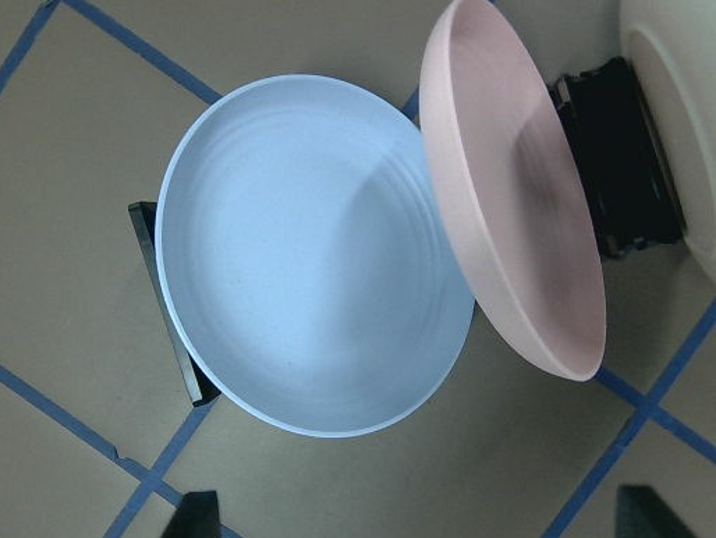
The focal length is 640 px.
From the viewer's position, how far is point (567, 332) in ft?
1.033

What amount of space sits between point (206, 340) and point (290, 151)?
11.8 centimetres

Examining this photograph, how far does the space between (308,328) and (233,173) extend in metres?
0.100

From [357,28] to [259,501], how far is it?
30.9cm

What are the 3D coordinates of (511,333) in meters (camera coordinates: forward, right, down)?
(0.254, 0.061, 0.026)

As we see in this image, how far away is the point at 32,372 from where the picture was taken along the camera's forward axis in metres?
0.423

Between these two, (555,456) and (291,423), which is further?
(555,456)

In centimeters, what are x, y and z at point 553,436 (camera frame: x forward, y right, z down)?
(41.3, 12.6, 10.8)

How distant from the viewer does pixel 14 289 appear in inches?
16.52

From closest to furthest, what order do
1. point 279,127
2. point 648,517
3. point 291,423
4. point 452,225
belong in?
point 648,517 → point 452,225 → point 291,423 → point 279,127

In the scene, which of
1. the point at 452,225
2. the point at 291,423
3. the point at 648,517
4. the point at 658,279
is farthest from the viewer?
the point at 658,279

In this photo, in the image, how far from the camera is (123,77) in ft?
1.335

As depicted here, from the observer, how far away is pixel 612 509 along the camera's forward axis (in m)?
0.416

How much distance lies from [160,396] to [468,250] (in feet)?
0.868

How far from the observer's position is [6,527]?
1.415 ft

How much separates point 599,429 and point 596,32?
24.9 centimetres

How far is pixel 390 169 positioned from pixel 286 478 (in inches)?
8.30

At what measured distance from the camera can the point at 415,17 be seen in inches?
15.69

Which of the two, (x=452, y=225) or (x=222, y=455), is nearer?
(x=452, y=225)

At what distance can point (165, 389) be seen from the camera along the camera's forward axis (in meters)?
0.420

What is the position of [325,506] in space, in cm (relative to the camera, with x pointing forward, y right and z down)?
(42.2, -2.1, 15.5)

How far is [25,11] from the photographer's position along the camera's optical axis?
40.6cm

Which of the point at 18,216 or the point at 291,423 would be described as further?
the point at 18,216
